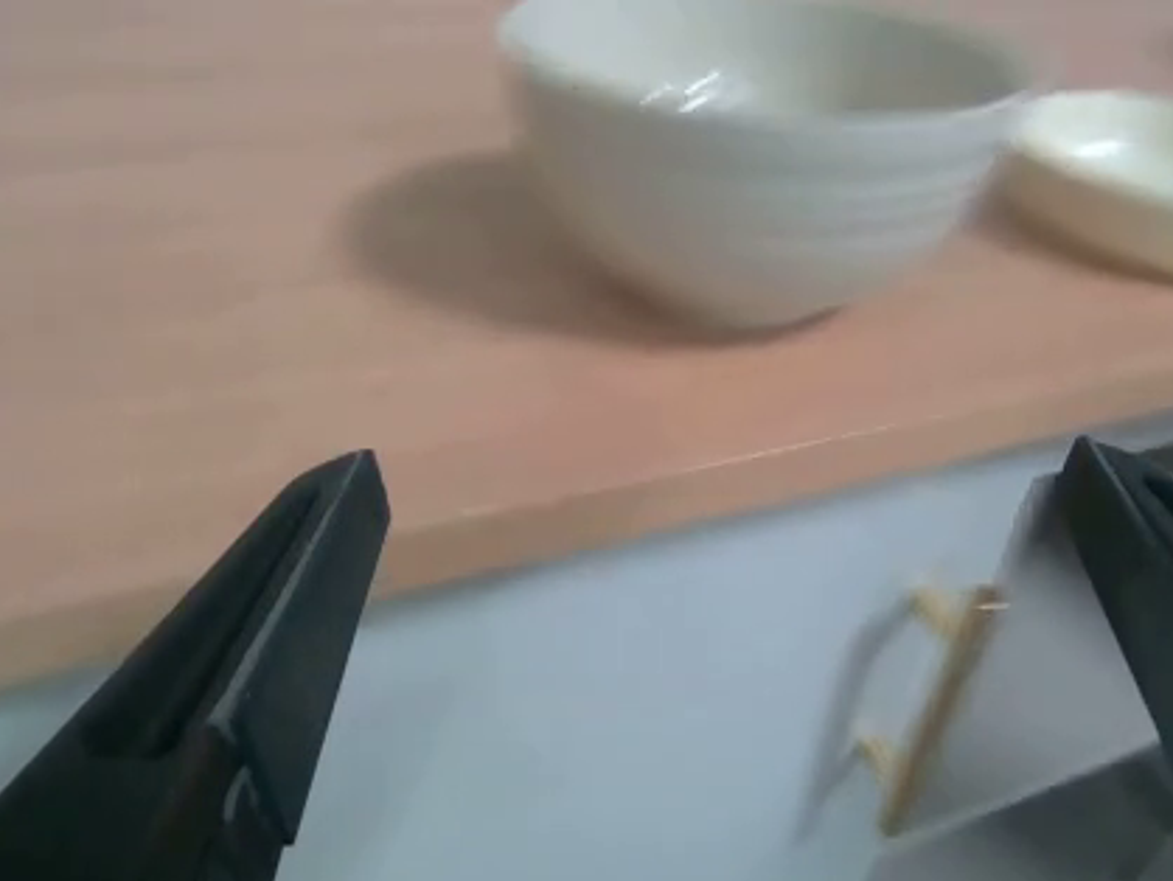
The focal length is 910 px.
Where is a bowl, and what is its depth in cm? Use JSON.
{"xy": [761, 141], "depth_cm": 18.2}
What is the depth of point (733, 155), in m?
0.185
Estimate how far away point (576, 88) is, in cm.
19.6
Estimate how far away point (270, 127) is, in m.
0.350
